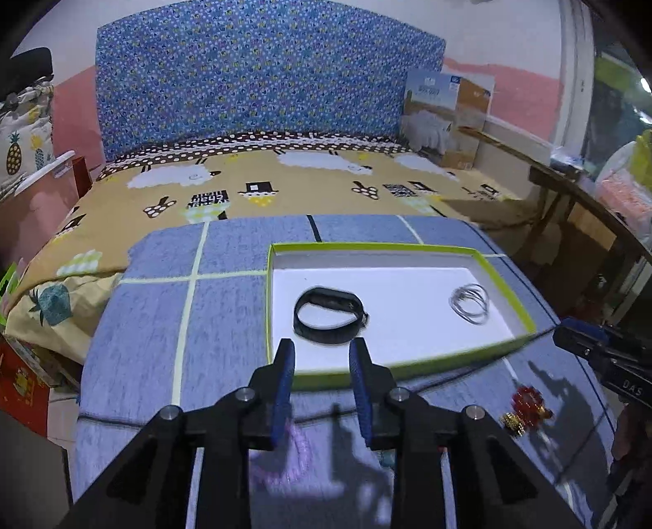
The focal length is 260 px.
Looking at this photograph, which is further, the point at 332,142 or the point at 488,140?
the point at 332,142

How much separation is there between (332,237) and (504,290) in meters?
0.242

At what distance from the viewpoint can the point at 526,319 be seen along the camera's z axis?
0.220 metres

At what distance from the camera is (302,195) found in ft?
2.076

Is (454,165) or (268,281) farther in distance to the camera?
(454,165)

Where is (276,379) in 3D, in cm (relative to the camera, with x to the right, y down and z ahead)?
(-1.8, 4.2, 8.5)

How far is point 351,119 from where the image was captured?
1262mm

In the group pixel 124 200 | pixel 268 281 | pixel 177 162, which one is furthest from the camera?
pixel 177 162

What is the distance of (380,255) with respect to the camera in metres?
0.299

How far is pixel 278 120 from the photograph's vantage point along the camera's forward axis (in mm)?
1147

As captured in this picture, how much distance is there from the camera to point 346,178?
779mm

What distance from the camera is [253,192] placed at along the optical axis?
619mm

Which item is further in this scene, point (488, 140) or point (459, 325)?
point (488, 140)

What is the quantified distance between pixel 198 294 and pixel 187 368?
8.8cm

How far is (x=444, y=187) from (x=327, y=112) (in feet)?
2.491

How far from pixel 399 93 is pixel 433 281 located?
4.652 ft

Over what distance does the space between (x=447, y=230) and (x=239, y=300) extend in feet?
1.185

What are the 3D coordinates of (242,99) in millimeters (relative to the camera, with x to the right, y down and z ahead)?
(-402, -819, 1009)

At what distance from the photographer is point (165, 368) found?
0.169 metres

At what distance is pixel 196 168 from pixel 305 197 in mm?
459

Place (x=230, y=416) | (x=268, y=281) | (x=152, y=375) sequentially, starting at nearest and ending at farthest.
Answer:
(x=230, y=416) → (x=152, y=375) → (x=268, y=281)

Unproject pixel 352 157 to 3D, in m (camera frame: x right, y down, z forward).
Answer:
(0.113, -0.458, 1.018)

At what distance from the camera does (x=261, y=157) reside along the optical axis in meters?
0.879
